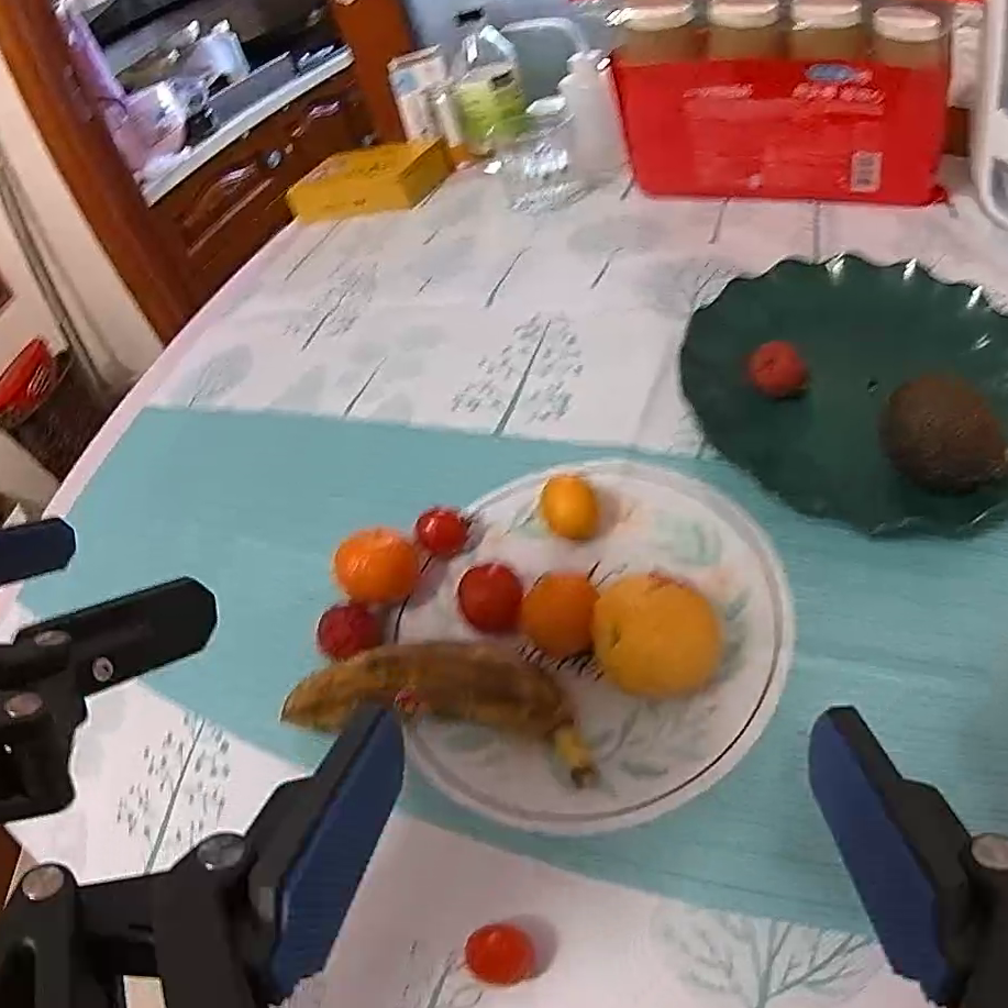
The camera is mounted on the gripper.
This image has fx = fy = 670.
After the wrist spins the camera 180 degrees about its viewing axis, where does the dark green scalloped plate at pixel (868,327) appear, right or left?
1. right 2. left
2.
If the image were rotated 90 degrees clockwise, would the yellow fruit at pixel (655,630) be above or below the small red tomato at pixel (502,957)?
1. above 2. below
2.
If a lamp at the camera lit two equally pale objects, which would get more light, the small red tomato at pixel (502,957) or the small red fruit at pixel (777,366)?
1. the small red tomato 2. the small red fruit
1.
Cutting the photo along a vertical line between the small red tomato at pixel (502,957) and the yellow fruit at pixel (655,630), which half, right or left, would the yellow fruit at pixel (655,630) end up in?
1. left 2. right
2.
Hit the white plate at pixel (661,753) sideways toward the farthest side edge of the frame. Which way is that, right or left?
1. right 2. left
2.
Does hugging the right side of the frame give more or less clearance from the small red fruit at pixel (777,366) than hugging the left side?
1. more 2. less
2.
